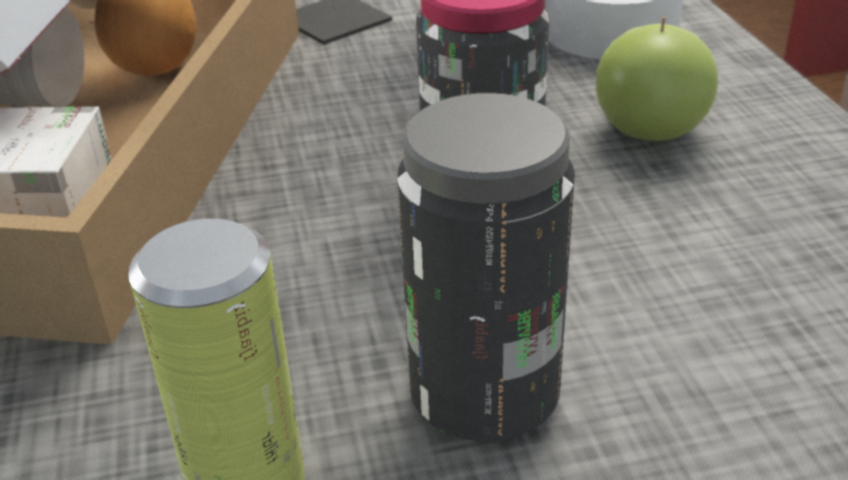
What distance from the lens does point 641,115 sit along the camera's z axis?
0.65m

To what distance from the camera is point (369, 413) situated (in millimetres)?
484

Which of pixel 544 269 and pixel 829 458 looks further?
pixel 829 458

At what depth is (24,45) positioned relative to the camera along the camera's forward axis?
565 millimetres

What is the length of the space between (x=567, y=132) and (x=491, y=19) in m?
0.17

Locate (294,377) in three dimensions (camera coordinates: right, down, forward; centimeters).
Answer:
(-6.7, 7.1, 50.6)

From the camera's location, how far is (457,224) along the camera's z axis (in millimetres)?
388

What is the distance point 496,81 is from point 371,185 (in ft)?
0.42

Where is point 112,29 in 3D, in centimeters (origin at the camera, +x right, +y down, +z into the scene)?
(-23.4, -15.8, 73.7)

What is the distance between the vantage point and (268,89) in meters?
0.77

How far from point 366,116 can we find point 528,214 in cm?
36.0

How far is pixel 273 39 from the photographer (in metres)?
0.78

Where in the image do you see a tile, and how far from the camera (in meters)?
(338, 19), 0.863 meters

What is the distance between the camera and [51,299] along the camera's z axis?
518 millimetres

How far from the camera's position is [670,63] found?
0.64 meters

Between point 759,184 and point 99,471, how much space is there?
0.43 meters

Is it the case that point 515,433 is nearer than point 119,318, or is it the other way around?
point 515,433

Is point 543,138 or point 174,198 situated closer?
point 543,138

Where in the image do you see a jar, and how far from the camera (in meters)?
(485, 262), 0.397 meters
